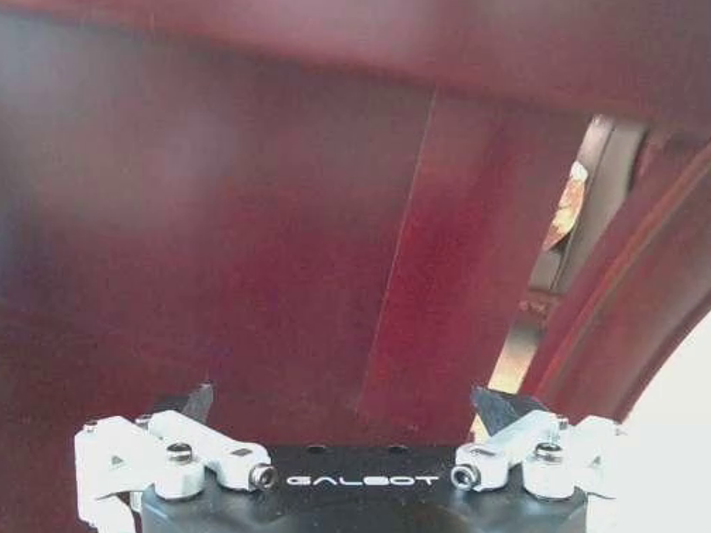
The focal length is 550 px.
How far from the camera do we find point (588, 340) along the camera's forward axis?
1.237ft

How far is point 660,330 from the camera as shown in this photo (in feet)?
1.203

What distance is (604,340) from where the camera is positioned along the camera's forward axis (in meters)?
0.377

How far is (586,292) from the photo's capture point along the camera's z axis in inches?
14.21

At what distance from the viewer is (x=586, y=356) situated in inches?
15.21
